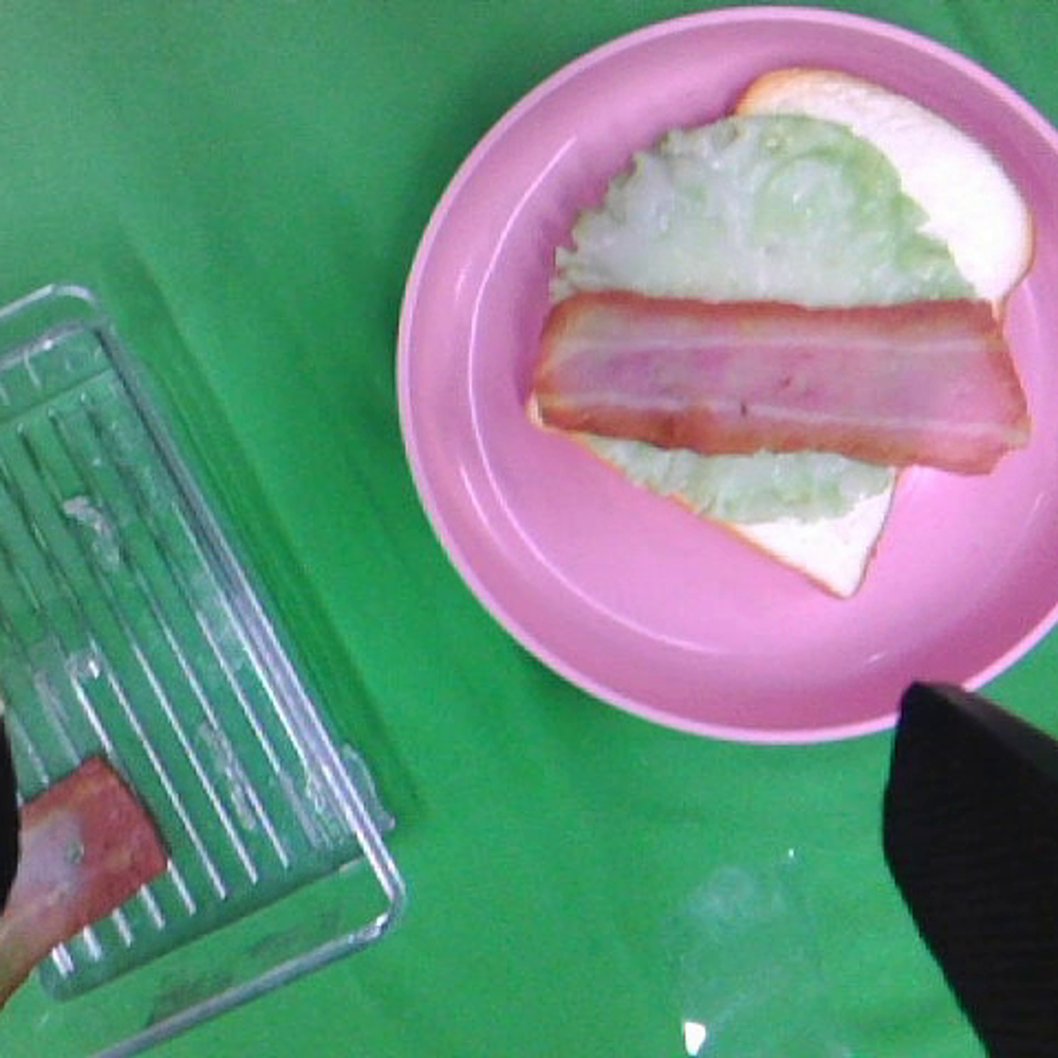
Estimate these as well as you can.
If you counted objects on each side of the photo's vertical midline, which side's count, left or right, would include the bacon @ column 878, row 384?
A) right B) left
A
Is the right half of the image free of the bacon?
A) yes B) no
B
